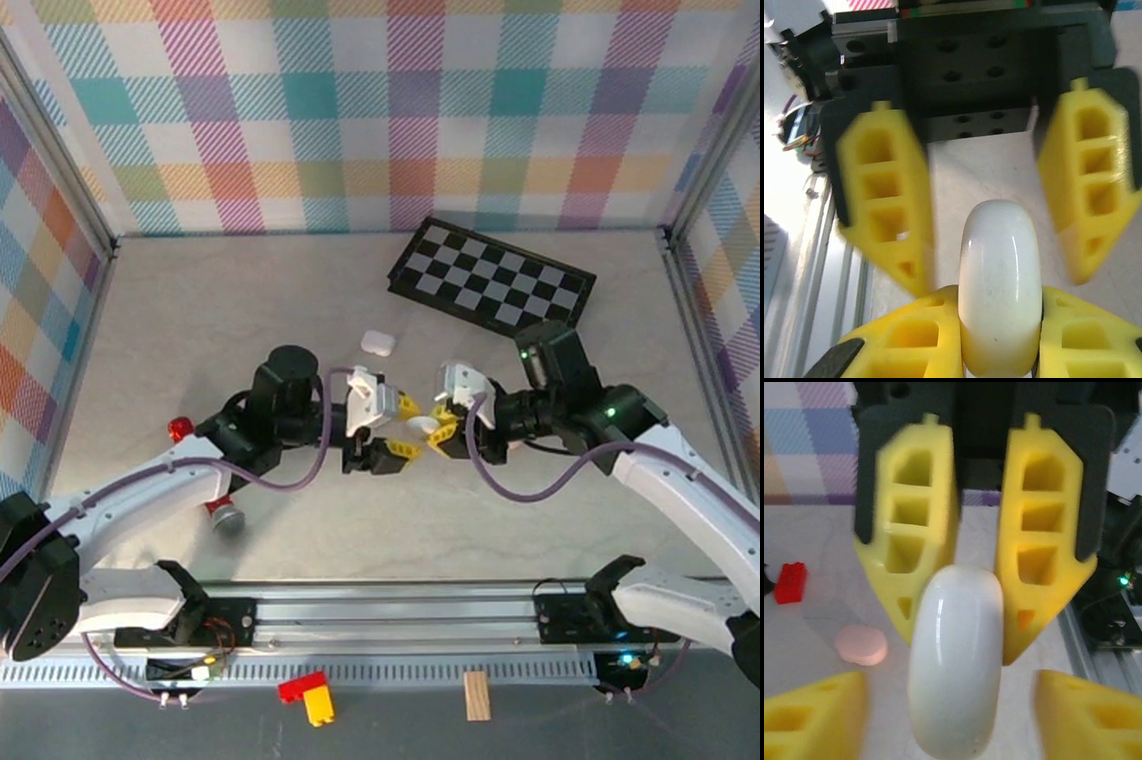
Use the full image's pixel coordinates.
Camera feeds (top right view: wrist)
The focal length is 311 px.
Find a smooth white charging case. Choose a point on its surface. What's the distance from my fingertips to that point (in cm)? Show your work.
Where the fingertips would meet: at (1000, 306), depth ≈ 9.3 cm
Smooth white charging case: at (999, 275), depth ≈ 6.8 cm
Forward = object depth - fingertip depth = 6.8 - 9.3 = -2.5 cm
Right of the fingertips ≈ -0.1 cm
Down from the fingertips ≈ -1.6 cm
Distance = √(forward² + right² + down²) = √((-2.5)² + (-0.1)² + (-1.6)²) = 3.0 cm
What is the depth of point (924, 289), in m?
0.096
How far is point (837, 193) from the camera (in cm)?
9.2
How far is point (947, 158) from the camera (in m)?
0.424
